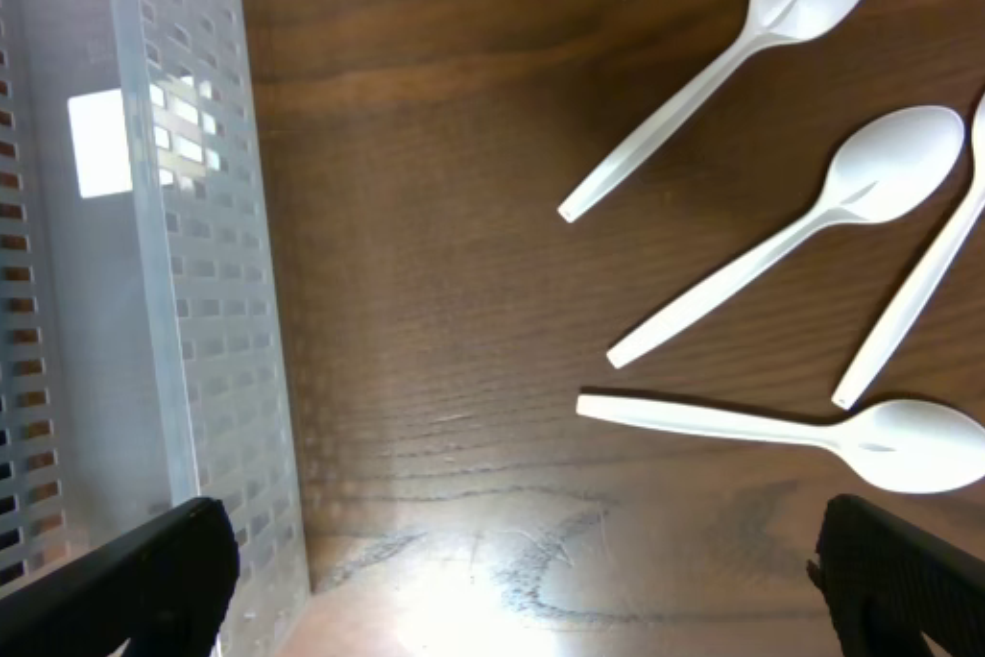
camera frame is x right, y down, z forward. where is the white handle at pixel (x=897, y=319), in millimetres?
[152, 0, 247]
